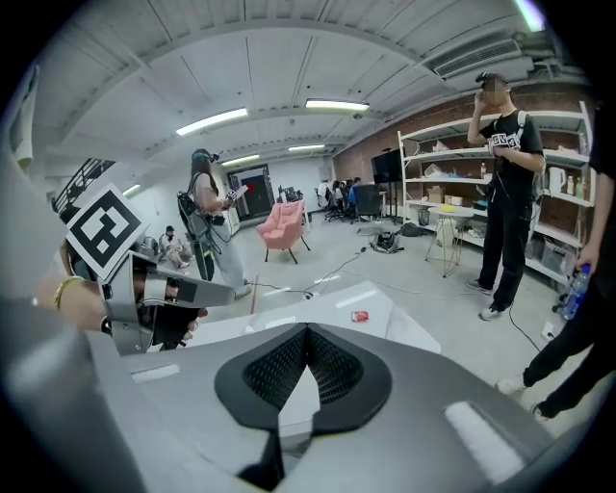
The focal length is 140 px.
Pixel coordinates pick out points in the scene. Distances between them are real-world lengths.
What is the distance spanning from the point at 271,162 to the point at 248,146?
1348 mm

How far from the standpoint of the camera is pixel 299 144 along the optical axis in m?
4.265

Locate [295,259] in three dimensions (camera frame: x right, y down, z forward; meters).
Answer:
(-0.191, 0.125, 2.099)

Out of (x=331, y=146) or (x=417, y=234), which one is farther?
(x=331, y=146)

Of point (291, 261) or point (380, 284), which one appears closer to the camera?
point (380, 284)

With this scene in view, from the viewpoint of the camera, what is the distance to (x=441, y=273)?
1.251m

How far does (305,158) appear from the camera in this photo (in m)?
5.323

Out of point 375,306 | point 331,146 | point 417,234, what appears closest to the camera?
point 375,306

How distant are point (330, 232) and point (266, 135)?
11.028 feet

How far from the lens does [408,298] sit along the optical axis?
109.4 cm

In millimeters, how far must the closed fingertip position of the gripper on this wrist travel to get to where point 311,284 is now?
1497

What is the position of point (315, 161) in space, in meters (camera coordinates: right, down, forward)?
(0.289, -3.688, 5.426)

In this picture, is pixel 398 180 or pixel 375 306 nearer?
pixel 375 306

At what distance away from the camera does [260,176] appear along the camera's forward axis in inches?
220.39

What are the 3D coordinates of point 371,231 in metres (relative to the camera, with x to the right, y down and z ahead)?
(1.301, -0.400, 2.860)

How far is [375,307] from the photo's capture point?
593 millimetres

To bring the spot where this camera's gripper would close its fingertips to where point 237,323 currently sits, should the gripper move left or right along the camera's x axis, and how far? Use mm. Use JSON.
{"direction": "left", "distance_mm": 341}

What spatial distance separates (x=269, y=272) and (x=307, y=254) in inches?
26.56

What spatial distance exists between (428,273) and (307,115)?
3.653 meters

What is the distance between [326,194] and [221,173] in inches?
160.64

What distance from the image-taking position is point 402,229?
96.02 inches

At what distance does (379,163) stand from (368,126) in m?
1.589

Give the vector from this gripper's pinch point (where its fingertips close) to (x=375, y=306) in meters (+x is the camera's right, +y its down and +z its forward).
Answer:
(0.312, 0.198, 0.492)

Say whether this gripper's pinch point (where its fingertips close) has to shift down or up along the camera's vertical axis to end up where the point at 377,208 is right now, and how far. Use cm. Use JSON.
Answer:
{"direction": "up", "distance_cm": 83.8}

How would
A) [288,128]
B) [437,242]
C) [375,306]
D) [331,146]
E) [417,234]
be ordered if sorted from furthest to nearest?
[331,146] > [288,128] > [417,234] > [437,242] > [375,306]

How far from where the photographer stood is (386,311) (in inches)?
21.93

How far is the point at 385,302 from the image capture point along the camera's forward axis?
60.5cm
